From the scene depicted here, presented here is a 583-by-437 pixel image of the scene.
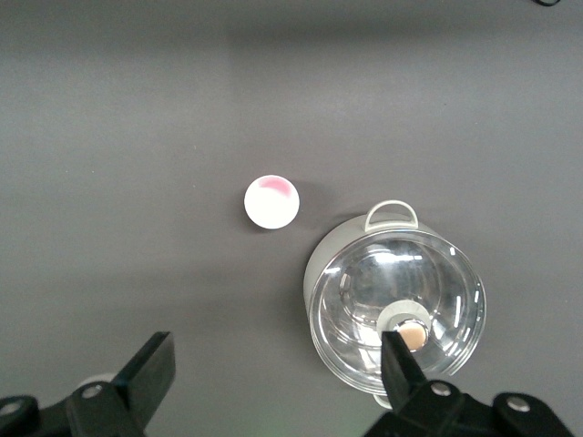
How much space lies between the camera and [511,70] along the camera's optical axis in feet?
1.807

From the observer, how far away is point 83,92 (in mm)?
546

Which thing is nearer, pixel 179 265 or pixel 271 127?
pixel 271 127

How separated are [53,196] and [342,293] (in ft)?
1.645

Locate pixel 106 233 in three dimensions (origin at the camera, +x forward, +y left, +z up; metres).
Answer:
(0.585, 0.313, -0.023)

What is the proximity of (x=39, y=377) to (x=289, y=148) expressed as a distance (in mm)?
601

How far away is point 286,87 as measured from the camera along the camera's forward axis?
0.550 m

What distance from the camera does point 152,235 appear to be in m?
0.587

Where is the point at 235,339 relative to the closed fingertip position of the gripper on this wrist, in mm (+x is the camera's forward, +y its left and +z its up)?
(458, 92, -151)

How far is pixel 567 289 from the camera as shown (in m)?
0.615

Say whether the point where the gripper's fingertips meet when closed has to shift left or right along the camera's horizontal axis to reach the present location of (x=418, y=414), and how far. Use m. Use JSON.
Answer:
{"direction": "right", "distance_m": 0.044}

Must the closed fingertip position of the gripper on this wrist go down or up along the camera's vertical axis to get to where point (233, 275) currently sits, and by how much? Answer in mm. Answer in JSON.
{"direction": "down", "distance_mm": 35}

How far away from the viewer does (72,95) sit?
0.546 metres

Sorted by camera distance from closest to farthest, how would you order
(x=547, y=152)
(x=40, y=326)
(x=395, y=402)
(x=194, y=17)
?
(x=395, y=402) → (x=194, y=17) → (x=547, y=152) → (x=40, y=326)

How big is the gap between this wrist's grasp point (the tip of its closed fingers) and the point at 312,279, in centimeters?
35.4

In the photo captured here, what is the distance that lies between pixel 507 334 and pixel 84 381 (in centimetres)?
76.7

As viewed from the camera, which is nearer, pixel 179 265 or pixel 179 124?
pixel 179 124

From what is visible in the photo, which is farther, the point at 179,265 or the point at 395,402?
the point at 179,265

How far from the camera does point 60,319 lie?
1.996ft

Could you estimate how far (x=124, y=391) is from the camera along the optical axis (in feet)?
0.377

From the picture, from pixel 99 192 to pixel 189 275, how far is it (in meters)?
0.199

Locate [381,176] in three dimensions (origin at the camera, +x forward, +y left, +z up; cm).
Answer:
(57.7, -14.3, 7.2)

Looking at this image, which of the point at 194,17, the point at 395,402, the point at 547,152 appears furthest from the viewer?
the point at 547,152

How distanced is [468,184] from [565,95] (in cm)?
20.2

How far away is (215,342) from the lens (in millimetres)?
622

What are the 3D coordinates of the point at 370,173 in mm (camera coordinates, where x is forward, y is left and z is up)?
(576, -125, 76)

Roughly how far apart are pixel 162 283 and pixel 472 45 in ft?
2.077
